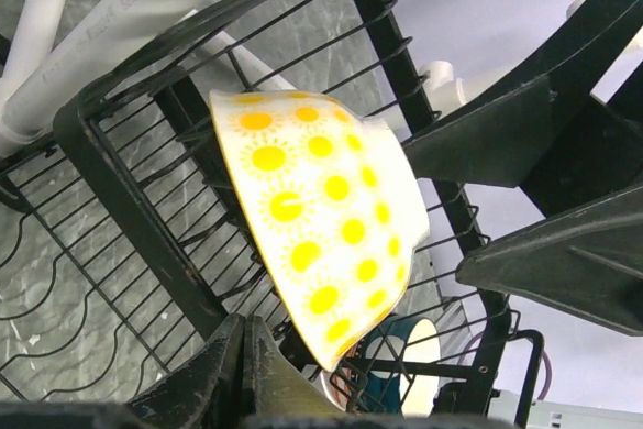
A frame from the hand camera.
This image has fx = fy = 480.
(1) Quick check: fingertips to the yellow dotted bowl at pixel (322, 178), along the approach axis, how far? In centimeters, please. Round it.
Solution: Around 3 cm forward.
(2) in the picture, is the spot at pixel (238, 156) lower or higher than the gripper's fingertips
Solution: In the picture, the spot at pixel (238, 156) appears higher than the gripper's fingertips.
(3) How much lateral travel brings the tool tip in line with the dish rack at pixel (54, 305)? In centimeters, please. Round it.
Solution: Should be 16 cm left.
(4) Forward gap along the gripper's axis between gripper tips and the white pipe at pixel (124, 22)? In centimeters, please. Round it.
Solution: 12 cm ahead.
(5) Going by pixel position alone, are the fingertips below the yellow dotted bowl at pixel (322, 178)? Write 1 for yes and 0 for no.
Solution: 1.
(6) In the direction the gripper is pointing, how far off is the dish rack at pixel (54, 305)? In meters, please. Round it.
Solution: About 0.12 m along the axis.
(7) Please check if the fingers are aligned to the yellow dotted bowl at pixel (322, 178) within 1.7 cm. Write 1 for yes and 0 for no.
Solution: 0
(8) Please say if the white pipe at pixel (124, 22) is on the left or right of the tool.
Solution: For the white pipe at pixel (124, 22), it's left.
